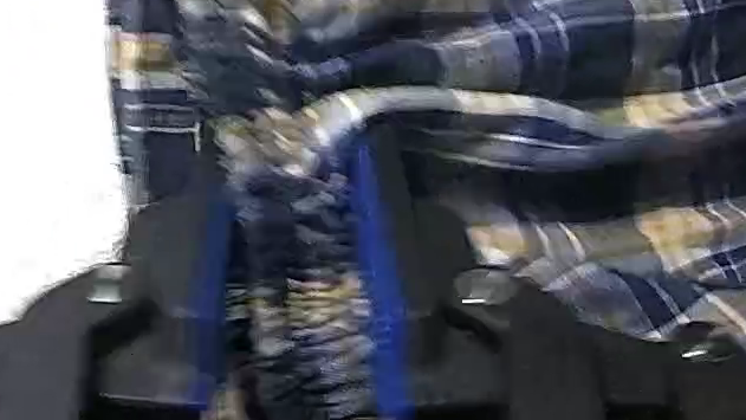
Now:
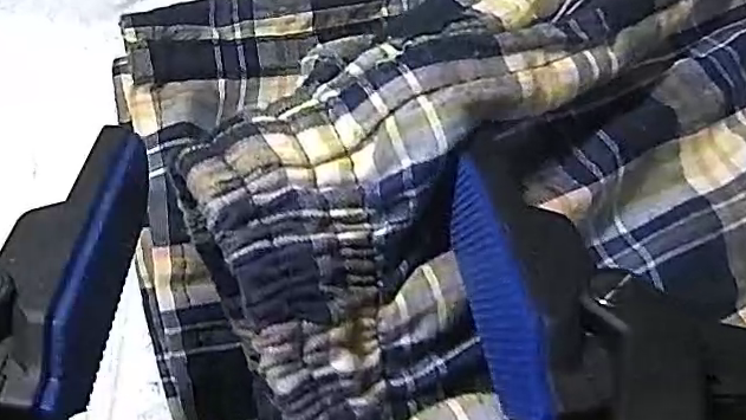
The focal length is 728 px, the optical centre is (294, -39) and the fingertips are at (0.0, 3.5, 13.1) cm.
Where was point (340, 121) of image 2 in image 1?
out of view
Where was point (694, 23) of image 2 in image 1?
out of view
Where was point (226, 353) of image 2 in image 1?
[182, 137]
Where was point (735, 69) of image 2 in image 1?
out of view
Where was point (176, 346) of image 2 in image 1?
[136, 122]
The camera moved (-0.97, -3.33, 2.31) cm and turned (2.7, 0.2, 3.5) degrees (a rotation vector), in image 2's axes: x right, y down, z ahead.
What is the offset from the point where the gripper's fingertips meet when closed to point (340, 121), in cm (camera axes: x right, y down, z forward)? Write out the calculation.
Same point in image 1: out of view, so can't triangulate
Depth by eye: about 11.5 cm
Right of the camera = (x - centre x) * depth / focal length = (340 - 294) * 11.5 / 728 = 0.7 cm
Down from the camera = (y - centre y) * depth / focal length = (121 - (-39)) * 11.5 / 728 = 2.5 cm
Offset = (right, down, depth) - fingertips = (0.7, 2.5, 11.5) - (0.0, 3.5, 13.1) = (0.7, -1.0, -1.6) cm
Would closing now pinch that exact spot? maybe
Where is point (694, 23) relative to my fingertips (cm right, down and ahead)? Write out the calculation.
Same point in image 1: out of view, so can't triangulate
Depth by eye: about 14.8 cm
Right of the camera: about 9.1 cm
Down from the camera: about 1.4 cm
Offset = (right, down, depth) - fingertips = (9.1, 1.4, 14.8) - (0.0, 3.5, 13.1) = (9.1, -2.1, 1.7) cm
Would closing now pinch that exact spot? no
